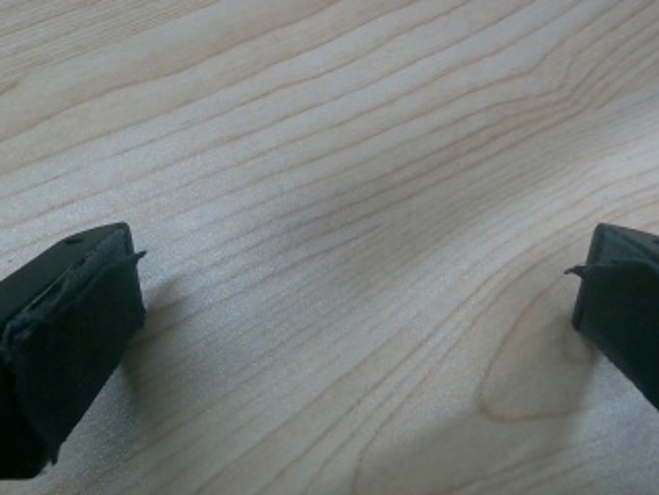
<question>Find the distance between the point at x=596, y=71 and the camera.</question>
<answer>5.0 inches</answer>
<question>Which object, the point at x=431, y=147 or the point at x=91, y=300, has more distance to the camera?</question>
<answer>The point at x=431, y=147</answer>
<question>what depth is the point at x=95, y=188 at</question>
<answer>4.3 inches</answer>
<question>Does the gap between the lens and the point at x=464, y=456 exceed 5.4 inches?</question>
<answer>No</answer>
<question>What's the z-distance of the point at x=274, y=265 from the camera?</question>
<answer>4.1 inches</answer>
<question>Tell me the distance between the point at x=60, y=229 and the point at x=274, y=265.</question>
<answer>2.1 inches</answer>
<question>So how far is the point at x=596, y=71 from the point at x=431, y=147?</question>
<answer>2.2 inches</answer>
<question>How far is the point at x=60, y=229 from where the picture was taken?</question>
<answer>4.1 inches</answer>
